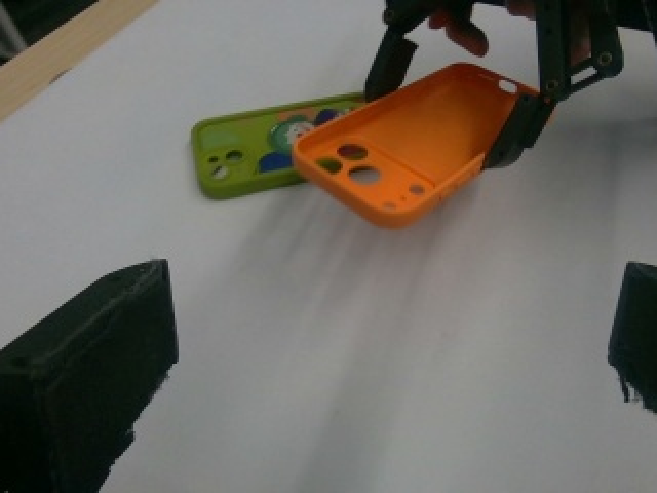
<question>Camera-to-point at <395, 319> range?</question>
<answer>about 0.256 m</answer>
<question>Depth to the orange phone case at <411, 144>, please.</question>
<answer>about 0.244 m</answer>
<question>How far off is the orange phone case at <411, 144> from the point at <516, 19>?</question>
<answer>about 0.316 m</answer>
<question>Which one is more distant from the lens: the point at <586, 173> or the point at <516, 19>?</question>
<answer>the point at <516, 19></answer>
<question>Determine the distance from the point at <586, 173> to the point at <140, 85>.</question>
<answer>about 0.372 m</answer>
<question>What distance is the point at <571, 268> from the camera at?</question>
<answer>about 0.276 m</answer>
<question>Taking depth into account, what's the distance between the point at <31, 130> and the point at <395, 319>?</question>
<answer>about 0.318 m</answer>
